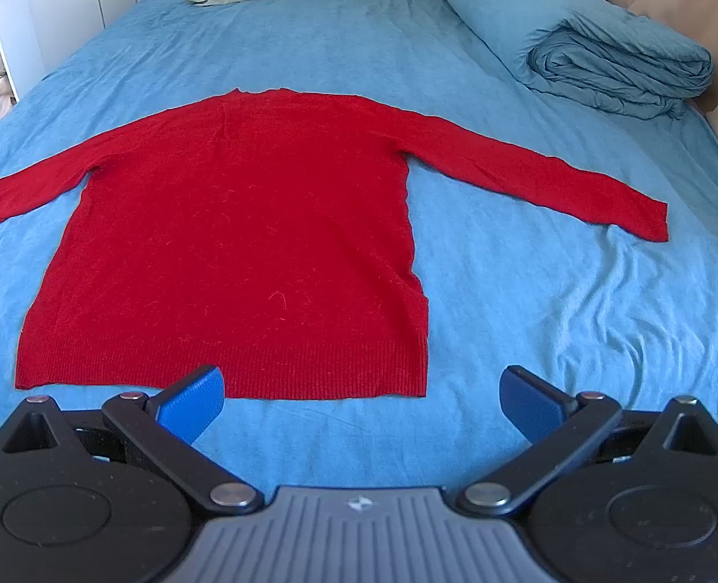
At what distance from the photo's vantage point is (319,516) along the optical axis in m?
0.06

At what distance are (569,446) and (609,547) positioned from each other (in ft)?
0.09

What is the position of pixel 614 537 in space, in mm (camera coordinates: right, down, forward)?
(35, 34, 45)

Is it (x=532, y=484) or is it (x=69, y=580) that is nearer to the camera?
(x=69, y=580)

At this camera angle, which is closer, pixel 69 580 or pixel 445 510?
pixel 69 580

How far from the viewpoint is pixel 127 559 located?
42mm

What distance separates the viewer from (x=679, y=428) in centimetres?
7.1

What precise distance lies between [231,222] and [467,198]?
20.3cm

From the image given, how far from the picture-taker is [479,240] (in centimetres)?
33.5

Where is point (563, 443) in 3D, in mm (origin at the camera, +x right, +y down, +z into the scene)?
(37, 28, 70)

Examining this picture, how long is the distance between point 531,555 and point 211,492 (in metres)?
0.05

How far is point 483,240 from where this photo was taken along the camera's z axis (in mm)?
335

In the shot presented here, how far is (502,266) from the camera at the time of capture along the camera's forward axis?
31.9cm

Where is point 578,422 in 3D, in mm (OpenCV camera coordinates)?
(44, 27, 76)

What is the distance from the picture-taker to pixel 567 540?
0.152ft

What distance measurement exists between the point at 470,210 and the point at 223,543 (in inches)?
13.53

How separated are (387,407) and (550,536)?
208mm

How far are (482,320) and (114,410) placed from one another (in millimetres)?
249

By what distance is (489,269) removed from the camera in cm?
31.7

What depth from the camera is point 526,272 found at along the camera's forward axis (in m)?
0.31
